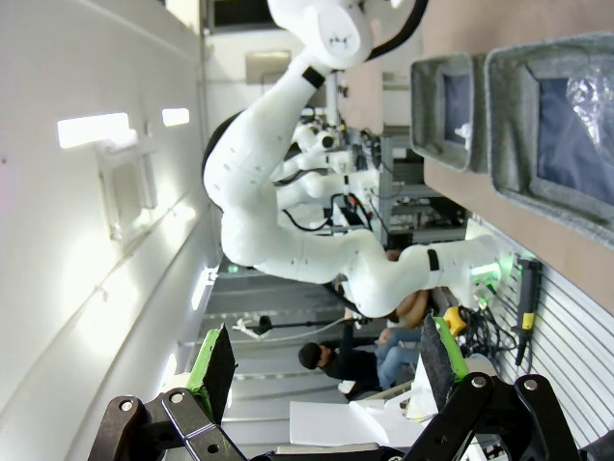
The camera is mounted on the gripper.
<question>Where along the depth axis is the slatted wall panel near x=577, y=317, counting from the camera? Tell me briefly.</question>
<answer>0.52 m.</answer>
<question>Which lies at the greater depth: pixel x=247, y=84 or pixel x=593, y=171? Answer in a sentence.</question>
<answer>Pixel x=247, y=84 sits farther back.</answer>
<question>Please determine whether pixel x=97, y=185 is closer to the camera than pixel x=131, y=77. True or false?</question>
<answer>true</answer>
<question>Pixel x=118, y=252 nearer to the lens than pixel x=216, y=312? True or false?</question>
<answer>true</answer>
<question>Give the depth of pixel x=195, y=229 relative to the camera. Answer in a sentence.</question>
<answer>Its depth is about 4.50 m.</answer>
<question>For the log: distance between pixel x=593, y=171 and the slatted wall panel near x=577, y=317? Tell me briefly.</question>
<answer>Just about 0.33 m.</answer>
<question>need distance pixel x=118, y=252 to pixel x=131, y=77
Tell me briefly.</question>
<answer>roughly 1.67 m</answer>
